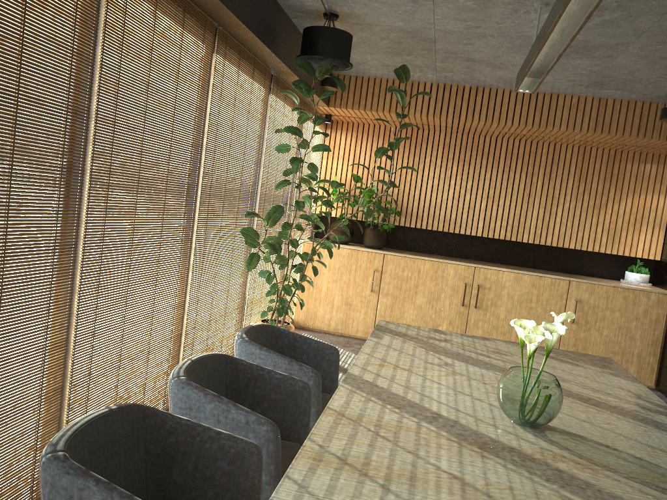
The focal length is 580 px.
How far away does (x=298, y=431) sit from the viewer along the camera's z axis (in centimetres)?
319

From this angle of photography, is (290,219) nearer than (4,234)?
No

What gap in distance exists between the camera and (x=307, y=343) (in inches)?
161

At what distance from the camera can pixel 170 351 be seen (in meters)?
4.43

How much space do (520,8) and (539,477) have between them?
359 centimetres

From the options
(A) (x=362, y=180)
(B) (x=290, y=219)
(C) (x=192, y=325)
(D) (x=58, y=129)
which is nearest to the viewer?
(D) (x=58, y=129)

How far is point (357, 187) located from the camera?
8.41 m

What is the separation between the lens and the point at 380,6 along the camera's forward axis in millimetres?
4766

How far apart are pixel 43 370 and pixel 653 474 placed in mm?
2854

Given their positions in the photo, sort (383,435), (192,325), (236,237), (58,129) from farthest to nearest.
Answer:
(236,237)
(192,325)
(58,129)
(383,435)

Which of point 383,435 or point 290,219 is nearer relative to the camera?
point 383,435

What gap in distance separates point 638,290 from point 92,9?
23.1ft

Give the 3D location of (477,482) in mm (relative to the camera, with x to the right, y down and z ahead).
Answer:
(506, 816, 2024)

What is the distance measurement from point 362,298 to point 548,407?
5550 millimetres

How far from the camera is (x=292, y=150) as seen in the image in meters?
7.03

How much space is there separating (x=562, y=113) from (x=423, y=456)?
595 centimetres

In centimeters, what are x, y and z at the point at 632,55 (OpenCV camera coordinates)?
(269, -175, 519)

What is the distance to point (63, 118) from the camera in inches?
112

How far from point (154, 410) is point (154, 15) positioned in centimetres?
243

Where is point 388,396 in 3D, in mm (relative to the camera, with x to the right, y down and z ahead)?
(271, 720, 2845)

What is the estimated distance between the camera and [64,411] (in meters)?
3.23

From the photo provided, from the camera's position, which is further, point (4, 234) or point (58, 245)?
point (58, 245)

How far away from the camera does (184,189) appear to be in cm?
426
